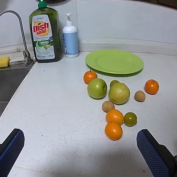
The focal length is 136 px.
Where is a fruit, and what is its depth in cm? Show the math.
Position in the image: (117, 100)
Opposite edges: (115, 104), (122, 83)
Size in pixels = √((122 − 115)² + (104 − 83)²) = 22 px
Real size ≈ 5.3 cm
Depth = focal length × real size / size in pixels = 136 × 5.3 / 22 = 32.8 cm
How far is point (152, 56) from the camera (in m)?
0.578
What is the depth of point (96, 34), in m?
0.591
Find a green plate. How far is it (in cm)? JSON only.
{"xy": [114, 61], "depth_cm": 51.3}
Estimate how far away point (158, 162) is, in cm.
6.6
